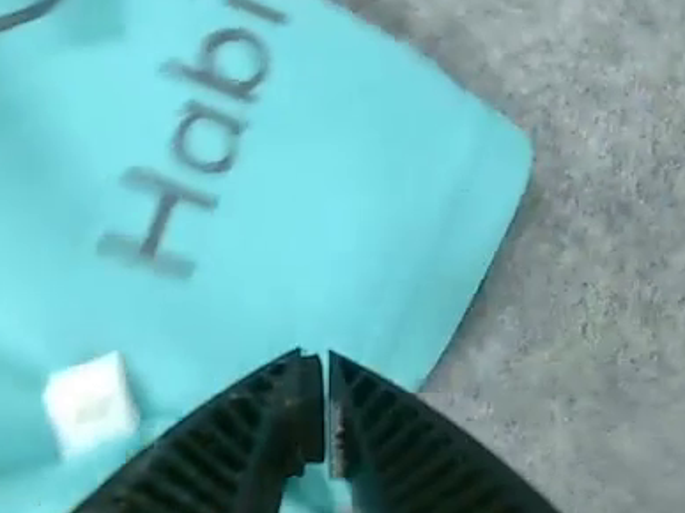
[request] Distance from camera: which is greater, the spot at (x=678, y=259) or the spot at (x=275, y=253)?
[reply] the spot at (x=678, y=259)
[request] Distance from camera: which is greater, the spot at (x=197, y=473) or the teal shirt seen at (x=82, y=211)?
[reply] the teal shirt seen at (x=82, y=211)
[request] Distance from camera: which is greater, the spot at (x=13, y=423) or the spot at (x=666, y=262)?
[reply] the spot at (x=666, y=262)
[request] Along the viewing direction, how far away is the spot at (x=549, y=384)?
[reply] 7.6 inches
[request] Depth reading at the spot at (x=416, y=16)?
[reply] 7.1 inches
[request] How long would a straight line from the teal shirt seen at (x=82, y=211) to the spot at (x=416, y=16) be?
[reply] 3.3 inches
